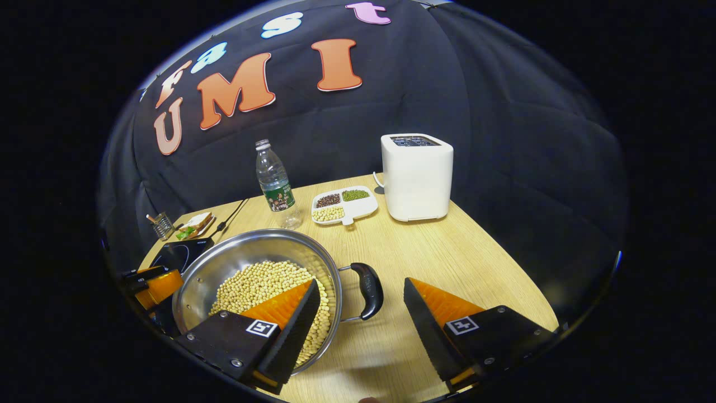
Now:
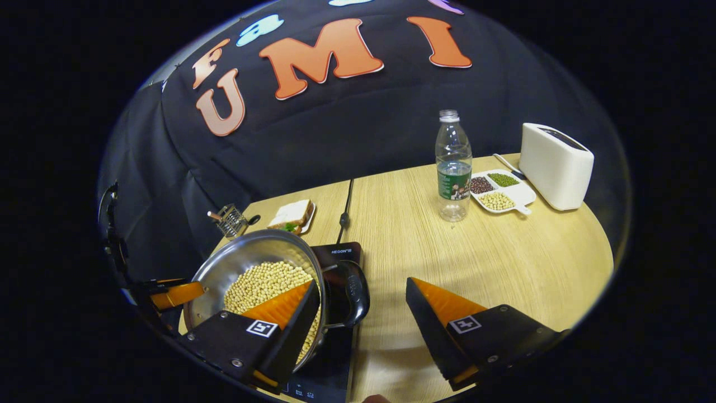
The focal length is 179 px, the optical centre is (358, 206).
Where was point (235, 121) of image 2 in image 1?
[175, 144]
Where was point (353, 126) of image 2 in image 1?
[250, 153]
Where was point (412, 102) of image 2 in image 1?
[296, 129]
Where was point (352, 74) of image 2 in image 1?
[251, 108]
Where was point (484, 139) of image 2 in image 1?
[368, 158]
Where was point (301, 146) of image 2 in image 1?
[215, 168]
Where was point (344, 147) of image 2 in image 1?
[243, 170]
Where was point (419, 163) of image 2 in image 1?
[304, 183]
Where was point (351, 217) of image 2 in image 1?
[228, 225]
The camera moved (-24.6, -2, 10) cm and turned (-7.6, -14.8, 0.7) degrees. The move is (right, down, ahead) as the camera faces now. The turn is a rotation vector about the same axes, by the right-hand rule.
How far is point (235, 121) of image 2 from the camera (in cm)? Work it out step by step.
In image 1: (175, 144)
Lens distortion: too large to triangulate
Depth ~ 45.2 cm
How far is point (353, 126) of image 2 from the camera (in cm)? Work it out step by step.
In image 1: (250, 153)
Lens distortion: too large to triangulate
Depth ~ 51.0 cm
